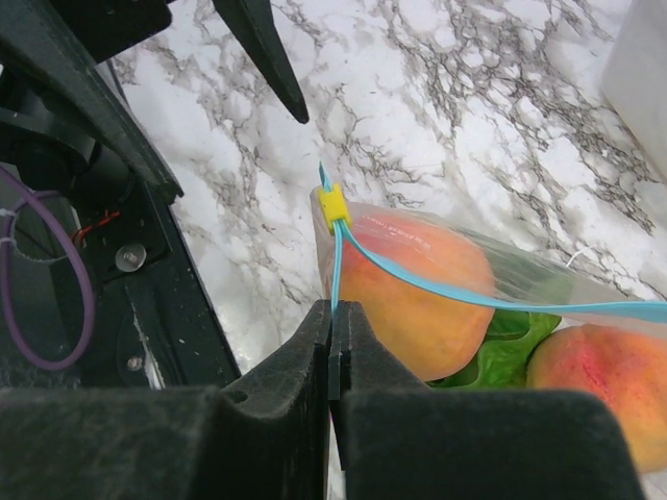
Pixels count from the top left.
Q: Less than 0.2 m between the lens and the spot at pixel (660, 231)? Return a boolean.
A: false
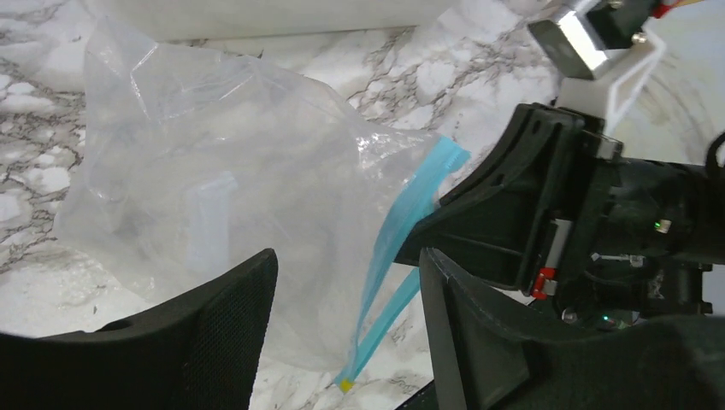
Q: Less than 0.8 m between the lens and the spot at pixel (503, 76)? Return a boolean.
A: true
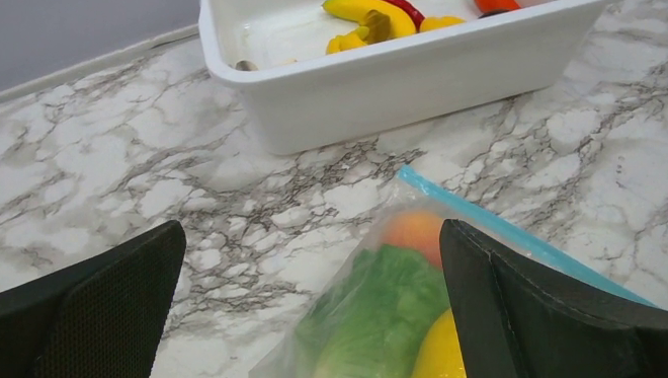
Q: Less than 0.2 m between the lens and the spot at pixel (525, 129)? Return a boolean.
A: false
